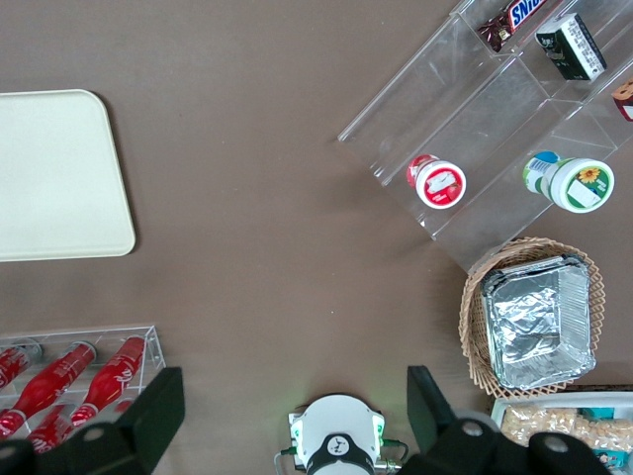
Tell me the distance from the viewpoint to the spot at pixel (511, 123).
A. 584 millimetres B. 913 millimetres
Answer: A
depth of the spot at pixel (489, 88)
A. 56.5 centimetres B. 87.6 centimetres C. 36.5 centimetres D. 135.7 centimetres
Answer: A
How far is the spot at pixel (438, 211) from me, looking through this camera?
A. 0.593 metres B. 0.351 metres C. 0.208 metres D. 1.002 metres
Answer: A
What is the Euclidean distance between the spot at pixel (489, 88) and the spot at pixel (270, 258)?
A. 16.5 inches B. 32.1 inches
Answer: A
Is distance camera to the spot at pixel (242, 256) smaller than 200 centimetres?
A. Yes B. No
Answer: A
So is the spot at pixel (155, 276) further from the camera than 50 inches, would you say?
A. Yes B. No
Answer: B
